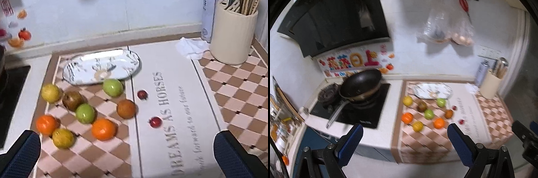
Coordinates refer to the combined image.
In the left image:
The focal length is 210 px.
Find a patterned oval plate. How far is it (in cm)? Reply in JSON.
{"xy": [101, 67], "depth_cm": 75.8}
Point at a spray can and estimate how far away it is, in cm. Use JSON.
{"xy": [211, 8], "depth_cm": 69.8}
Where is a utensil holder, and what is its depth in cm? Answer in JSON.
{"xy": [233, 35], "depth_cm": 61.6}
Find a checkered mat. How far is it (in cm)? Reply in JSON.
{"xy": [94, 160], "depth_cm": 50.2}
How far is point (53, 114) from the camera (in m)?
0.630
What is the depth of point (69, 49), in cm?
87.2
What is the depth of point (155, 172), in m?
0.470
